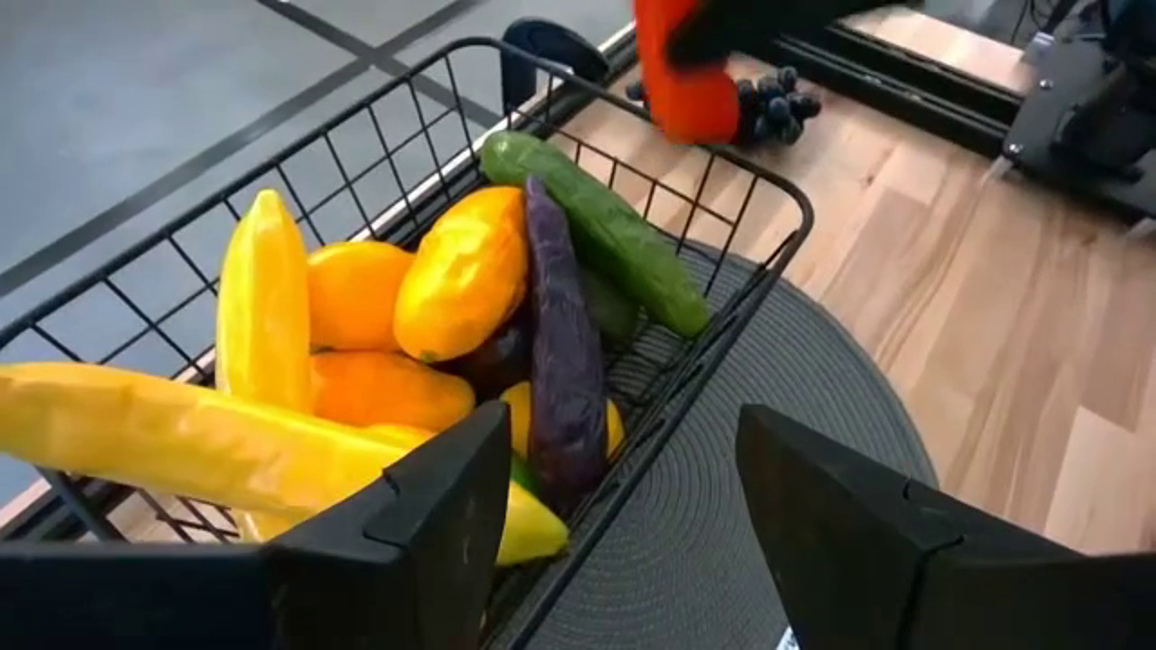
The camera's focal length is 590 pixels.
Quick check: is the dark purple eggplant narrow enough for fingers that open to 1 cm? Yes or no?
No.
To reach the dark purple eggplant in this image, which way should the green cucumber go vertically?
Down.
